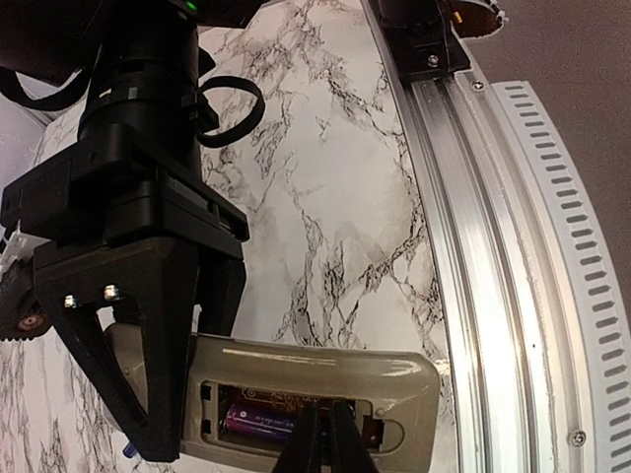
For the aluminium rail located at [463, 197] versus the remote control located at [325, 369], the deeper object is the aluminium rail.
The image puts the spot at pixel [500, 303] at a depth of 18.3 centimeters.
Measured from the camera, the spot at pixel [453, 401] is 17.1 centimeters away.
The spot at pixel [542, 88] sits 22.9 centimeters from the camera.
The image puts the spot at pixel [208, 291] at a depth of 12.9 centimeters.
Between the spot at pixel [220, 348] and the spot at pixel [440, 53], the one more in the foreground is the spot at pixel [220, 348].
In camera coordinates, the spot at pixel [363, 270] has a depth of 21.8 centimeters.
